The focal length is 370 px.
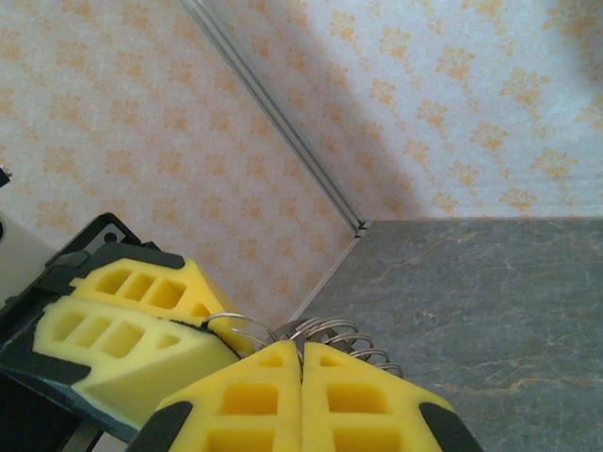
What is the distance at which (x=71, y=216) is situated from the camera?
0.644 meters

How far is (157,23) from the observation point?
2.336ft

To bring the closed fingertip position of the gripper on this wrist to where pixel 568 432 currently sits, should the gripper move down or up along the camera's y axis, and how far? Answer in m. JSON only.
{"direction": "down", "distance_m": 0.167}

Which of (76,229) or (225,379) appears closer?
(225,379)

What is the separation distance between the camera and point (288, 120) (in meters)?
0.842

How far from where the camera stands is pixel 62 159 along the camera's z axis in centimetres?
63.6

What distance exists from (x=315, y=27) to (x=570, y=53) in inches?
14.73

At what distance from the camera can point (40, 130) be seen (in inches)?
24.36

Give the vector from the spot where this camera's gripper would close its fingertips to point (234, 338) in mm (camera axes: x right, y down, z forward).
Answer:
(-21, -2, 13)

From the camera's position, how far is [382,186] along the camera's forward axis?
81.3 centimetres

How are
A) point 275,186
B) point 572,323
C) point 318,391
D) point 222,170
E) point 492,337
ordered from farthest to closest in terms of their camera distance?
point 275,186, point 222,170, point 492,337, point 572,323, point 318,391

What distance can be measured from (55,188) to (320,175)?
1.781 feet

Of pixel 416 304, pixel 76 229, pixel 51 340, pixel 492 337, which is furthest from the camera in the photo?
pixel 76 229

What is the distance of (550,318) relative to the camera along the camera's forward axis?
44.7 centimetres

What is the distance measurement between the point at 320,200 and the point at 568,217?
0.517 meters

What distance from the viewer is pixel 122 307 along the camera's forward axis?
0.370 ft

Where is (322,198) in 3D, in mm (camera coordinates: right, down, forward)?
(43, -62, 920)

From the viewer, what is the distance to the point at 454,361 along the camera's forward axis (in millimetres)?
485

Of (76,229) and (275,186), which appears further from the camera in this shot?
(275,186)

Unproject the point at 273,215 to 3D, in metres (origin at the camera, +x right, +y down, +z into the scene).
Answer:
(-0.073, -0.018, 0.854)

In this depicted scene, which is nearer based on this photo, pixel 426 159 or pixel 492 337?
pixel 492 337

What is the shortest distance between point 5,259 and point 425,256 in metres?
0.646

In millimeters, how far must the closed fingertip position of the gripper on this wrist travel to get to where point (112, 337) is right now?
57

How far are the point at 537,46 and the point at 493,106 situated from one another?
3.84 inches

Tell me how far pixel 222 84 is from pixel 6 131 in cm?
39.2

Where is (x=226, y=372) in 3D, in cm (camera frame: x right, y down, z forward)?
(-1.6, 3.0, 7.4)

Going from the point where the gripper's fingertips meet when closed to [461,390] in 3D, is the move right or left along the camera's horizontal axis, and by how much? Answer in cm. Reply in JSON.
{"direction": "right", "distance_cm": 19.1}
